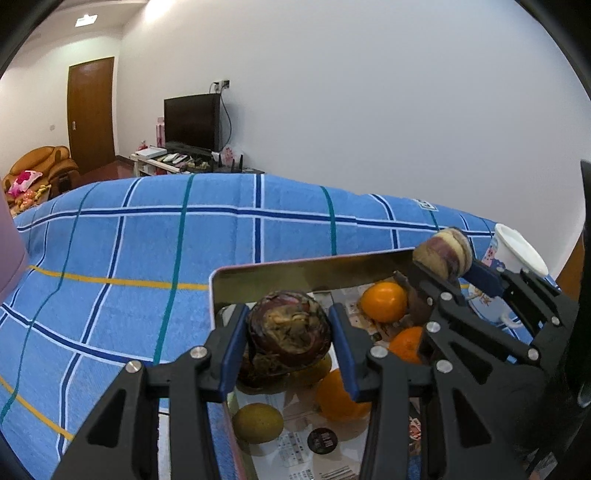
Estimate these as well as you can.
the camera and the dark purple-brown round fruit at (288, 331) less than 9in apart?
yes
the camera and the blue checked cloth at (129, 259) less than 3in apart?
no
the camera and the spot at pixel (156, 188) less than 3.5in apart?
no
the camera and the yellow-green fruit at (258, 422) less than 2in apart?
no
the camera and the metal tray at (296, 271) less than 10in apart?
yes
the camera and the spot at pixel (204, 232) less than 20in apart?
yes
